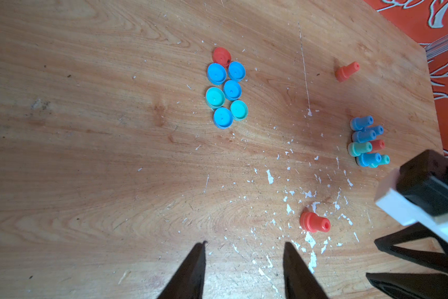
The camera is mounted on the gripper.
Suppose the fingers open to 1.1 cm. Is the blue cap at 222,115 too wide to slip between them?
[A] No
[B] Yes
[B]
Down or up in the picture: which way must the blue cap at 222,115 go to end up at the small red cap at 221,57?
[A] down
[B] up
[B]
